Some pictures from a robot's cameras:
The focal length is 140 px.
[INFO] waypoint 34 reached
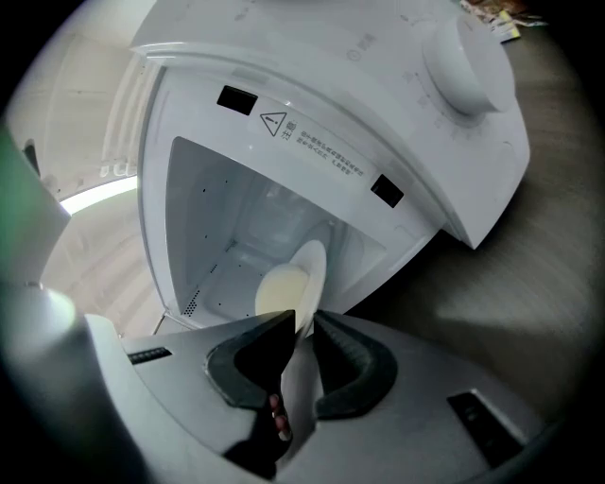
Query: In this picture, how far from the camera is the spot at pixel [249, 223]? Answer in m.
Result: 0.392 m
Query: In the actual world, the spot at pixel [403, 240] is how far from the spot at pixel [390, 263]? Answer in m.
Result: 0.025 m
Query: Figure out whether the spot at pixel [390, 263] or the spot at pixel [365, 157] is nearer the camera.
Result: The spot at pixel [365, 157]
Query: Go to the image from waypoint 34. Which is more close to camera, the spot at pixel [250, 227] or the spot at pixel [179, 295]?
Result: The spot at pixel [179, 295]
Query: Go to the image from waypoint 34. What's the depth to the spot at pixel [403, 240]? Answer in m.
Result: 0.102 m
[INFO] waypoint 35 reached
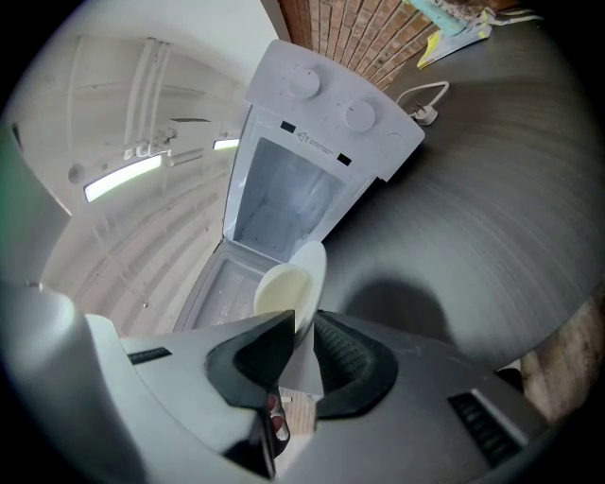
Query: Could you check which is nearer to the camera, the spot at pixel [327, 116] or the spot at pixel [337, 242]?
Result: The spot at pixel [327, 116]
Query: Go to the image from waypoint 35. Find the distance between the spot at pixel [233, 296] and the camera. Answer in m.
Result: 0.325 m
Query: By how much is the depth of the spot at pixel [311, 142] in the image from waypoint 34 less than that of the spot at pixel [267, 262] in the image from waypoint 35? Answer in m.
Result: 0.332 m
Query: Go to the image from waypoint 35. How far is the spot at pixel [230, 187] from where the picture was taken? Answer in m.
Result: 0.268 m
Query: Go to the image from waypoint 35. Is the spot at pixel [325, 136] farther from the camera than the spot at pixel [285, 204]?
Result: No
